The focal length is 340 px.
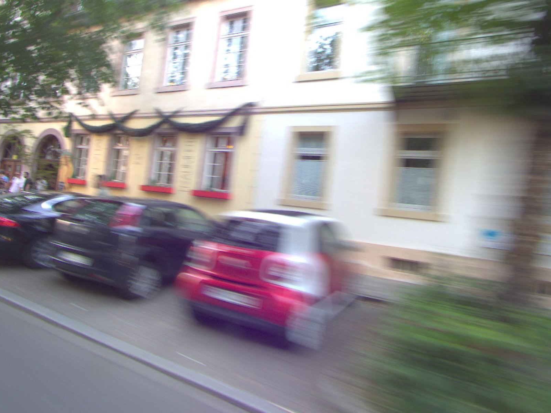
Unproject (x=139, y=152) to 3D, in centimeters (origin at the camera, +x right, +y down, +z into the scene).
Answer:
(-519, -197, 1272)

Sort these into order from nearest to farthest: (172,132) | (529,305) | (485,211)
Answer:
(529,305) → (485,211) → (172,132)

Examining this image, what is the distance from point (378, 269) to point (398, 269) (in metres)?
0.49

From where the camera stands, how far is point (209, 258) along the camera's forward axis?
13.5ft

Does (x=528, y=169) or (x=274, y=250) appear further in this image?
(x=274, y=250)

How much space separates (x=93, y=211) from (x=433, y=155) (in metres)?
7.73

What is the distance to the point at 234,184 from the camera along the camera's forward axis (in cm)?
1086

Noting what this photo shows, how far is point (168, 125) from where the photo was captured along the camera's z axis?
12.1 metres

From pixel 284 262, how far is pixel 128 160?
1099cm

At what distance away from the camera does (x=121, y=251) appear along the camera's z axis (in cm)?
465

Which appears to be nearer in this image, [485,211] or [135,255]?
[135,255]

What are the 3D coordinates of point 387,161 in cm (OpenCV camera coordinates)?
(287, -112, 895)

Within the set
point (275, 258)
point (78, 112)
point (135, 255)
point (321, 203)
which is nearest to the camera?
point (275, 258)

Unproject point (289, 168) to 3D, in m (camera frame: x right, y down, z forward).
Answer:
(0.39, -1.08, 10.08)

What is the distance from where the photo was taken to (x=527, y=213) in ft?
9.24

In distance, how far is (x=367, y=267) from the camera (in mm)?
8921

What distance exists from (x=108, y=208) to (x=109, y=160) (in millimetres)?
9582

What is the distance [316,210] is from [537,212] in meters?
6.93

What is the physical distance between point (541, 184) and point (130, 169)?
500 inches

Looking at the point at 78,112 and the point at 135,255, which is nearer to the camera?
the point at 135,255

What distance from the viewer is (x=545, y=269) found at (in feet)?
8.94

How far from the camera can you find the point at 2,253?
5.33m

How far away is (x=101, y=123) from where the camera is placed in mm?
13763
